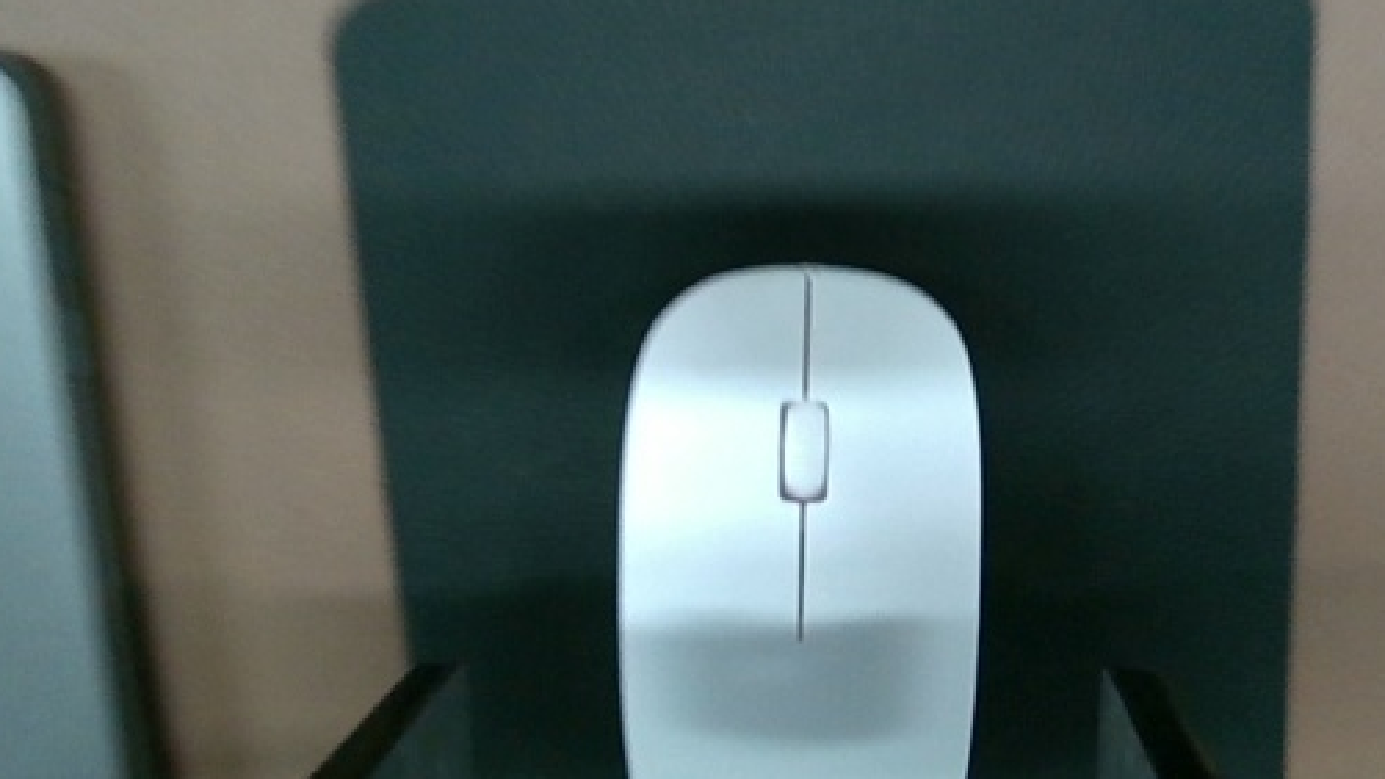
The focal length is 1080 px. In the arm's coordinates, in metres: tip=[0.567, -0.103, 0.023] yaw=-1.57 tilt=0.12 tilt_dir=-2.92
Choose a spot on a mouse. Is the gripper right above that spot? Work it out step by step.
Mouse: pixel (800, 468)
Where the gripper would land: (789, 661)
Offset right in the image ≈ 0.003 m
Offset up in the image ≈ 0.033 m
Image right, in the arm's axes = (cos(yaw), sin(yaw)) = (cos(-1.57), sin(-1.57)) = (0.001, -1.000)
Image up, in the arm's axes = (-sin(yaw), cos(yaw)) = (1.000, 0.001)
Move = offset right · image right + offset up · image up = 0.003 · (0.001, -1.000) + 0.033 · (1.000, 0.001) = (0.033, -0.003) m
Target = tip + move = (0.567, -0.103) + (0.033, -0.003) = (0.600, -0.106) m
Distance to move = √(0.033² + (-0.003)²) = 0.033 m
Lined up (within 0.02 m)? 0.033 ≥ 0.02, so no
